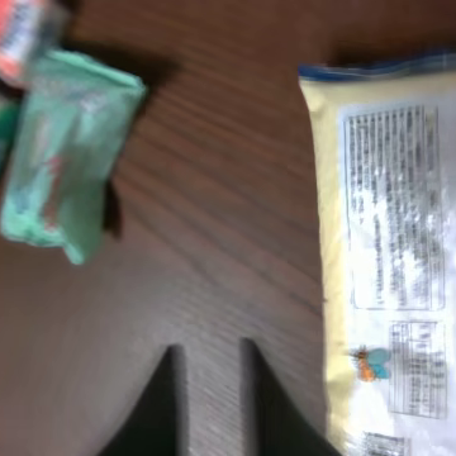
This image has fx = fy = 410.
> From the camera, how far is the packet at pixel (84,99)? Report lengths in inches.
8.5 inches
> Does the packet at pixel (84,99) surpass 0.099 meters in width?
No
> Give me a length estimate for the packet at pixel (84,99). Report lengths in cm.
11.2 centimeters
